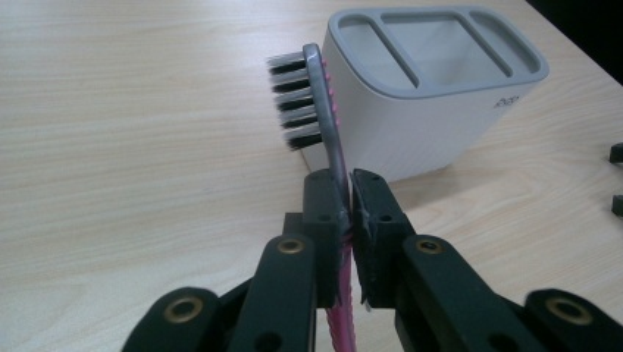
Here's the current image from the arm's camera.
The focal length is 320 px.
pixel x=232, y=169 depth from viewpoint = 0.249 m
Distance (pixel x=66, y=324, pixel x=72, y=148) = 0.121 m
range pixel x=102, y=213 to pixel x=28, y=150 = 0.073 m
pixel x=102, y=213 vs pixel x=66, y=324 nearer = pixel x=66, y=324
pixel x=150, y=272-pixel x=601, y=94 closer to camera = pixel x=150, y=272
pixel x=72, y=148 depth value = 0.228 m
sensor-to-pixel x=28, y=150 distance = 0.221 m
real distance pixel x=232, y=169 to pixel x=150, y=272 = 0.092 m
